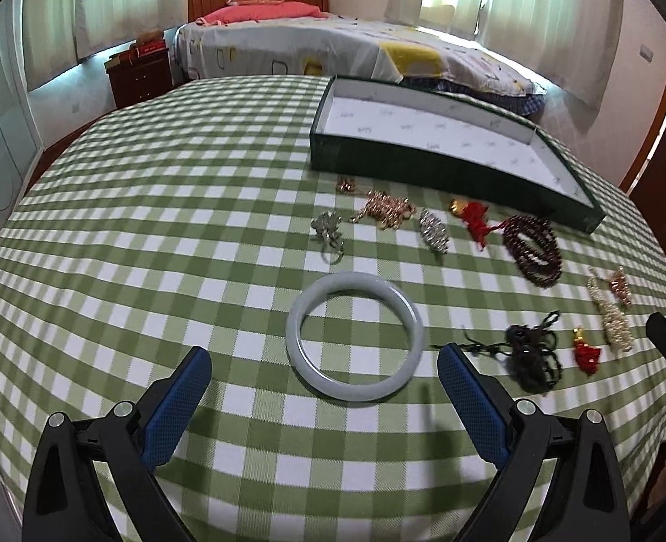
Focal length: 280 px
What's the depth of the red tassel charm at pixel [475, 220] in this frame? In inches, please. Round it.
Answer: About 8in from the camera.
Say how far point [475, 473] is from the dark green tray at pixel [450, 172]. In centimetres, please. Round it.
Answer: 21cm
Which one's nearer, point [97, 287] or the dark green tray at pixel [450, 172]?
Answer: Point [97, 287], I think.
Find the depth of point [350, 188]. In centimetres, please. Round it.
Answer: Estimated at 21cm.
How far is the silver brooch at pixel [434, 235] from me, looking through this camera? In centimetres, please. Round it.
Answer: Somewhere near 18cm.
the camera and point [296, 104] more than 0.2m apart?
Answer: yes
